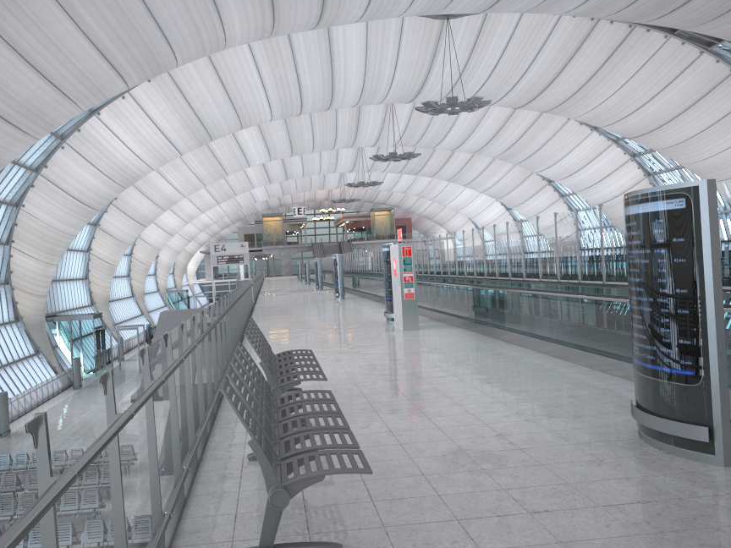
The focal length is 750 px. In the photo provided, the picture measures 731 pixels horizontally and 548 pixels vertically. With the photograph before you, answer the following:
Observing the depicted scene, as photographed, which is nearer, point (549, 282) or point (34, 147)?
point (549, 282)

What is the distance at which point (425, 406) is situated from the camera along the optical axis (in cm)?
753

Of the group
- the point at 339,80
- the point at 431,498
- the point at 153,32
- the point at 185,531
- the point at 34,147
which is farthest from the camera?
the point at 339,80

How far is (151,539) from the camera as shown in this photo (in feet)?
13.5

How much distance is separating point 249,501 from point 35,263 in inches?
1689

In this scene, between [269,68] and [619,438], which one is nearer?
[619,438]

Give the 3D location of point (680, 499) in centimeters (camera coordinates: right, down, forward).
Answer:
(181, 130, 440)

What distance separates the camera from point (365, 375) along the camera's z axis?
9.82m

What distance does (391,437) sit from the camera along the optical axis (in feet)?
20.6

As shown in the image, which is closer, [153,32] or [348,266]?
[153,32]

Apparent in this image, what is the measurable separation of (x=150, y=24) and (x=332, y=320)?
42.7ft

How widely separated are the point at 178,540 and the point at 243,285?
54.4 ft

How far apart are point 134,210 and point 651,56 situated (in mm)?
40012

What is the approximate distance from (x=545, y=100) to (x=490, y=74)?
523cm

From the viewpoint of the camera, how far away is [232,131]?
1874 inches

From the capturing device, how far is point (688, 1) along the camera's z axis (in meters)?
30.6

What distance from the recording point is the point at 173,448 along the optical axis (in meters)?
5.12

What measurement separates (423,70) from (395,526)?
4227 cm

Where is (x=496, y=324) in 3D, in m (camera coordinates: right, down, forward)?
(2.33, 0.90, 13.49)

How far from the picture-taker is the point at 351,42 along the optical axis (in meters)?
40.8

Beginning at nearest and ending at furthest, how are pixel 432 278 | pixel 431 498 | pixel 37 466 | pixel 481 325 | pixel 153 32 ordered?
pixel 37 466
pixel 431 498
pixel 481 325
pixel 432 278
pixel 153 32

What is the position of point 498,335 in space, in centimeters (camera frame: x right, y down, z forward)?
(229, 106, 1303)

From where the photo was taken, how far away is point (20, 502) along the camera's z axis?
6.82 feet
